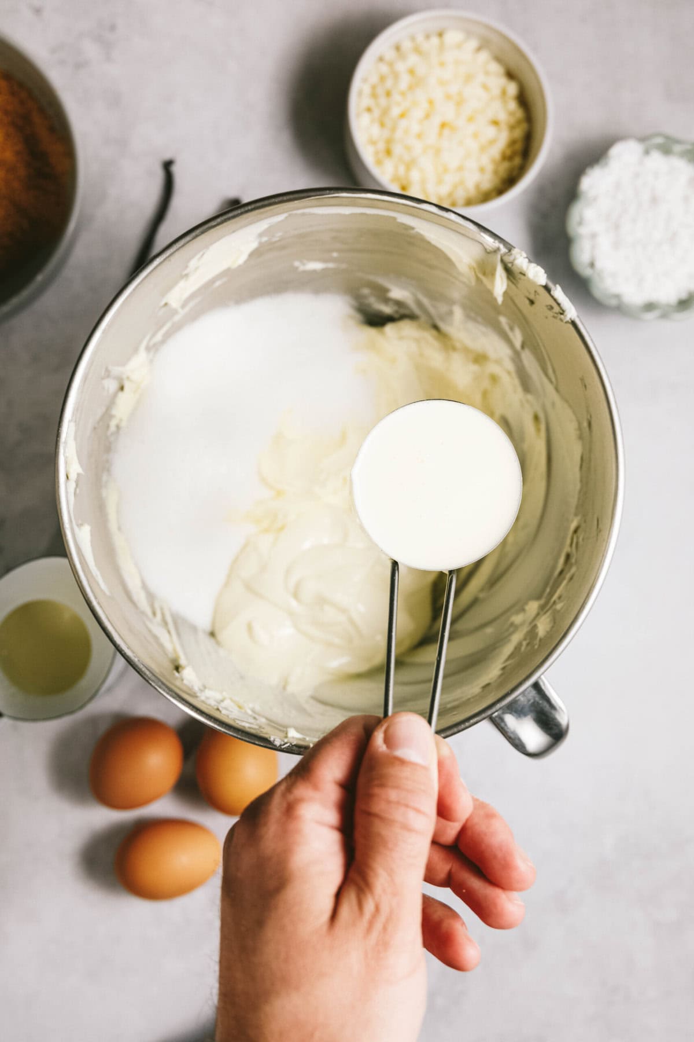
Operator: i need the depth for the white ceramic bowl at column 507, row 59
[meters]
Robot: 0.486
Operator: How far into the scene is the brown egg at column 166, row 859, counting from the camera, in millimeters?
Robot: 476
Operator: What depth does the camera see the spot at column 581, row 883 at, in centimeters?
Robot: 53.2
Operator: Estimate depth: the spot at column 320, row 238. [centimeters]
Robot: 41.7
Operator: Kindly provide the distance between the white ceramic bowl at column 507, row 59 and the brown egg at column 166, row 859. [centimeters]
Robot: 43.8
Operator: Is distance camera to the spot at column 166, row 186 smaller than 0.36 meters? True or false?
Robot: false
